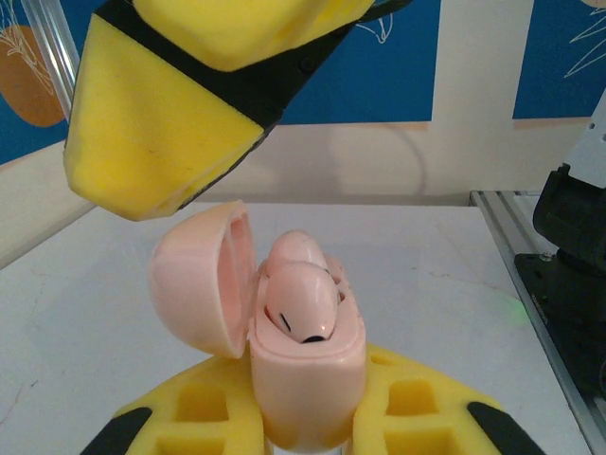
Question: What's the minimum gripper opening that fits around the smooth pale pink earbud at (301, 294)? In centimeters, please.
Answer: 1.2

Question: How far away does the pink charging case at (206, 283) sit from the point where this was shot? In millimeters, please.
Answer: 57

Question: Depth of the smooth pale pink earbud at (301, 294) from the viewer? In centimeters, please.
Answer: 6.0

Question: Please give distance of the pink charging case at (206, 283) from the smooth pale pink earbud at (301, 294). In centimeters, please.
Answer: 1.5

